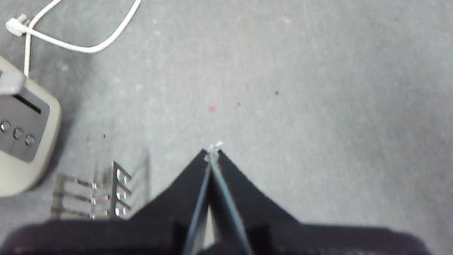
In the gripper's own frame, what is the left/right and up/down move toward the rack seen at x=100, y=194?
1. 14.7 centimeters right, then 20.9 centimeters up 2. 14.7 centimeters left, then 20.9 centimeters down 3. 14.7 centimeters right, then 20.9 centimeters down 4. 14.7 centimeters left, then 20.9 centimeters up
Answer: 2.
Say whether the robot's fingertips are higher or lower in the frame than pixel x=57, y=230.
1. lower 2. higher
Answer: 2.
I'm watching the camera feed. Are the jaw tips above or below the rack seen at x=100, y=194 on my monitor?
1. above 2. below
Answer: 1.
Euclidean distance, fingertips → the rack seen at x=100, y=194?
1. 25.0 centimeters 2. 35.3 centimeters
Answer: 2.
